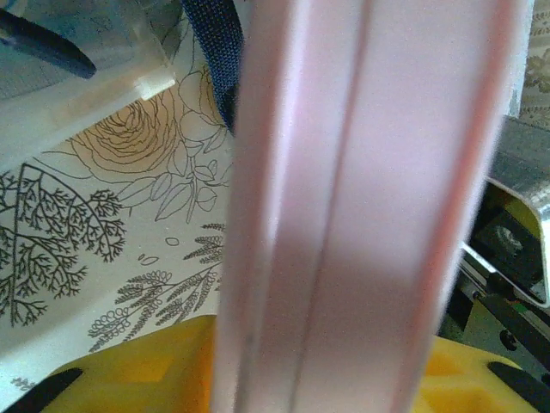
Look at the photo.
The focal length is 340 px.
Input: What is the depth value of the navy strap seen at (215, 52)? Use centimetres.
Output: Somewhere near 11.4 cm.
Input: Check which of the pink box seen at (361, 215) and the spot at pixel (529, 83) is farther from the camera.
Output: The spot at pixel (529, 83) sits farther back.
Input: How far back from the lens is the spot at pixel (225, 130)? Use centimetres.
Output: It's roughly 13.1 cm from the lens.
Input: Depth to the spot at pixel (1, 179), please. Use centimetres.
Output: 8.4 cm or so.
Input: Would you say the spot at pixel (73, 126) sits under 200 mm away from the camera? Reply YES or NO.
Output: YES
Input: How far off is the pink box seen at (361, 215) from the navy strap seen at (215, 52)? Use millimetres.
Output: Estimated: 90 mm.
